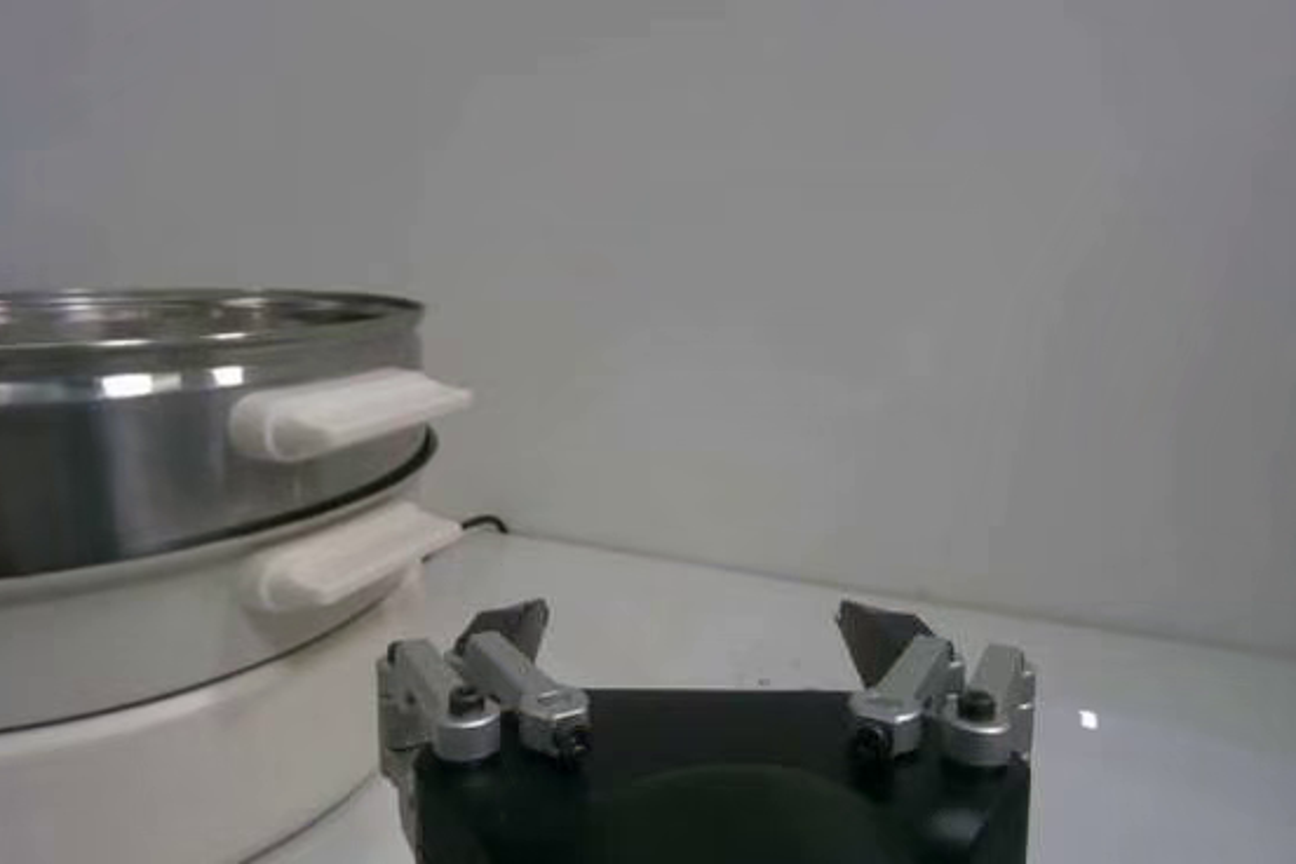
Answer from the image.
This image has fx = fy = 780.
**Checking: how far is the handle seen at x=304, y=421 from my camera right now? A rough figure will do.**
That's 27 cm.

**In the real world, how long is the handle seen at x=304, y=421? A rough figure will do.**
Maybe 9 cm.

